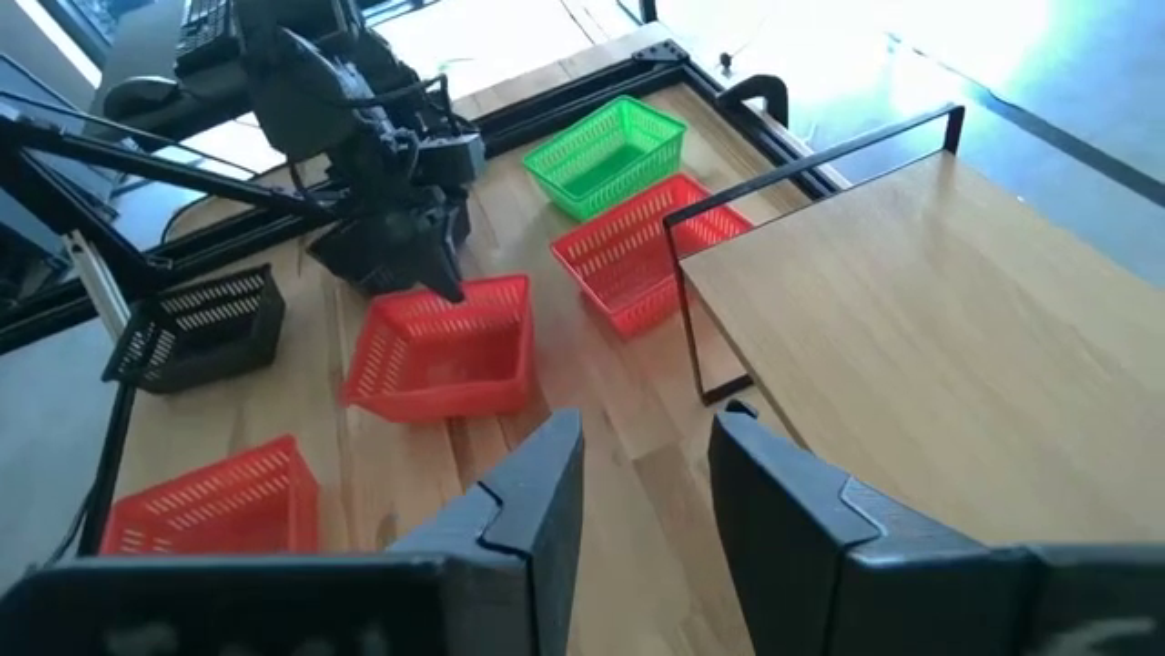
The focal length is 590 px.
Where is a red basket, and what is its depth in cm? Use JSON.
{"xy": [443, 361], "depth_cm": 57.0}
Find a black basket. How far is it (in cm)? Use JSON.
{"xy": [228, 303], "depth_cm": 64.7}
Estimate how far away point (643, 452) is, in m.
0.466
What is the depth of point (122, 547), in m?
0.452
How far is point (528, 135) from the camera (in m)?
0.781
